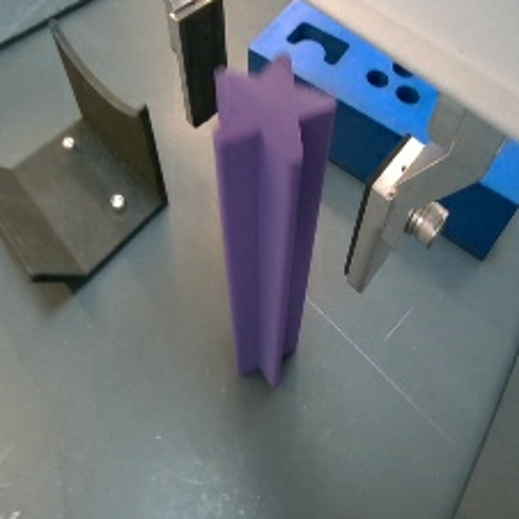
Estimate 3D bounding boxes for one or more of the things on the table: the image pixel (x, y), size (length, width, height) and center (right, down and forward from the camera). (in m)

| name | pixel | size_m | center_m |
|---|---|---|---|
| purple star-shaped prism | [272, 138] | [0.039, 0.037, 0.150] | [0.005, 0.003, 0.179] |

